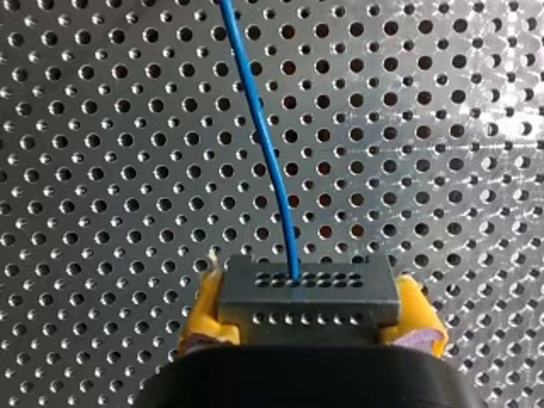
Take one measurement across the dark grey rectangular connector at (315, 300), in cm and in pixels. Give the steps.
Real size ≈ 4.0 cm
Endpoints: (220, 300), (398, 300)
Apparent size = 398 − 220 = 178 px
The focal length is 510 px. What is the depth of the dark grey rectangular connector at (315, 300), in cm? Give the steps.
Distance from the camera = focal length × real size ÷ apparent size = 510 × 4.0 ÷ 178 = 11.5 cm
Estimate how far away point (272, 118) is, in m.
0.313
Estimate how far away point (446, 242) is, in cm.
32.1
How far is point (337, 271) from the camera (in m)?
0.124
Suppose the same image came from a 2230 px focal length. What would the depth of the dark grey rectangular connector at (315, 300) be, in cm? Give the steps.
Distance from the camera = focal length × real size ÷ apparent size = 2230 × 4.0 ÷ 178 = 50.1 cm
